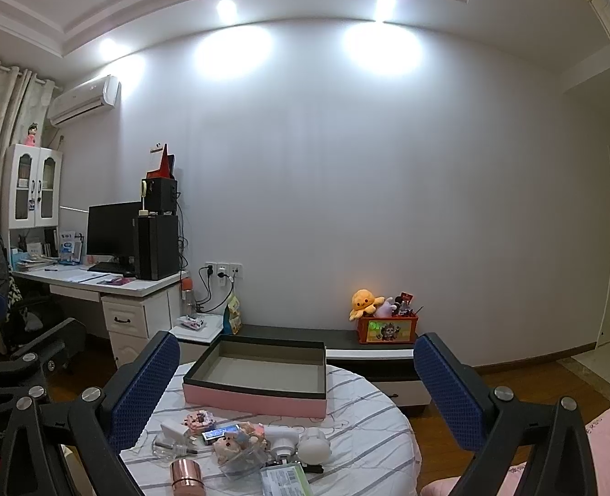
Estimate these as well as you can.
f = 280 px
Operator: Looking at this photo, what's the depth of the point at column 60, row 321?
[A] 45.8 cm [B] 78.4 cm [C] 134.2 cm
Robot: C
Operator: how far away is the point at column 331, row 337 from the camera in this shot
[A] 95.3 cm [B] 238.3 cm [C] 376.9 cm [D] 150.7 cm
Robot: D
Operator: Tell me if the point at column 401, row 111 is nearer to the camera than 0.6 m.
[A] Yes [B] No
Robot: B
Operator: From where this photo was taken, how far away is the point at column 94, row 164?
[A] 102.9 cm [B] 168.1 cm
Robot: B
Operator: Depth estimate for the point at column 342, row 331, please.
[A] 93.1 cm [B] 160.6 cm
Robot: B
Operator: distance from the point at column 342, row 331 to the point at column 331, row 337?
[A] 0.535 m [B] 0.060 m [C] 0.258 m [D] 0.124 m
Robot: D
